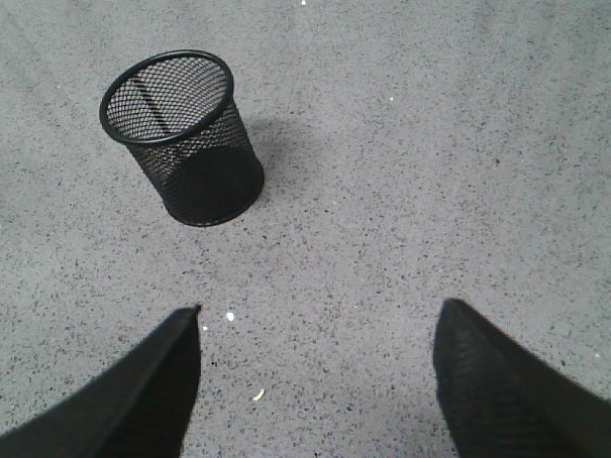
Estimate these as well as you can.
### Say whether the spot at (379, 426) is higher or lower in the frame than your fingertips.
lower

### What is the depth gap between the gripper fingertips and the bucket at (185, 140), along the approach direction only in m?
roughly 0.200 m

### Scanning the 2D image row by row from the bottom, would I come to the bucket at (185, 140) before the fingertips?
no

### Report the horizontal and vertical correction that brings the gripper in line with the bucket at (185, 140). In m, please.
left: 0.080 m / up: 0.002 m

